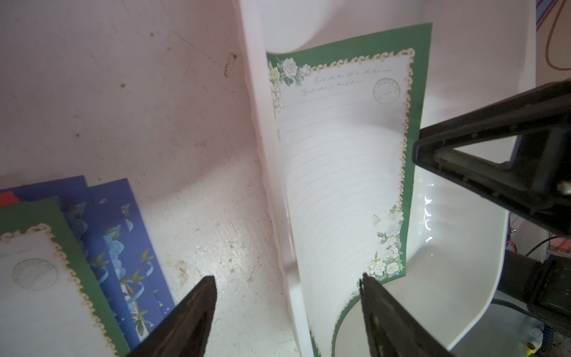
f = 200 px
Input: Next target the green-bordered stationery paper sheet at pixel 56,315: what gripper-frame move gets the fingertips there in centimeters? Just the number. Use signs: + is right and up and forward.
Output: -13.7, -3.5, 0.9
